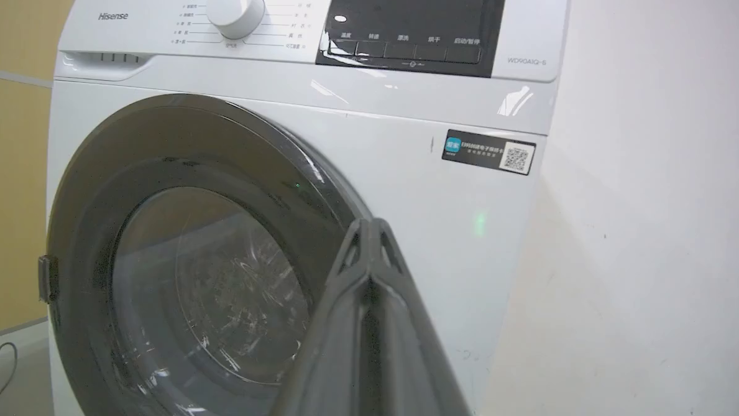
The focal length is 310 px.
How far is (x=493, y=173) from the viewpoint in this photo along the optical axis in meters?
0.251

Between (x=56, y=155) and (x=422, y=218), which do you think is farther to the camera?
(x=56, y=155)

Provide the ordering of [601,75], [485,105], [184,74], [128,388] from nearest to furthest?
[485,105] → [184,74] → [128,388] → [601,75]

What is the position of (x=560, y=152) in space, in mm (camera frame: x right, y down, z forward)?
(406, -118, 651)

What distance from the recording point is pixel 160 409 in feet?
1.233

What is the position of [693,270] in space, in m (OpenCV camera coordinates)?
(0.680, 0.130, 0.616)

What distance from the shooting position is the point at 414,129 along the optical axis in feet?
0.873

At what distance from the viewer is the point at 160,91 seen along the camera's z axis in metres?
0.334

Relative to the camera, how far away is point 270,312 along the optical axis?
0.370m

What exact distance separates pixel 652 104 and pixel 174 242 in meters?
0.867

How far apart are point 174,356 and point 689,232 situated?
96.6 centimetres

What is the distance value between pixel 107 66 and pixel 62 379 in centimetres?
46.5

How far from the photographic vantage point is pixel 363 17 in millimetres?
273

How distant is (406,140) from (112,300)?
0.436 metres

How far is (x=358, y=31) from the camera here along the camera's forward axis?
0.274 m

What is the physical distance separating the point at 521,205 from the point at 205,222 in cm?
34.3

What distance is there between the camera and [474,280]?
259 mm

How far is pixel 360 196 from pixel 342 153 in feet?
0.144

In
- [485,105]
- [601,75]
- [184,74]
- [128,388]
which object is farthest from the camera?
[601,75]

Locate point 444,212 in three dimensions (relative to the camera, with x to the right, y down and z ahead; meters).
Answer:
(0.064, 0.004, 0.263)

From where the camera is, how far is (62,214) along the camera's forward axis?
0.354 meters
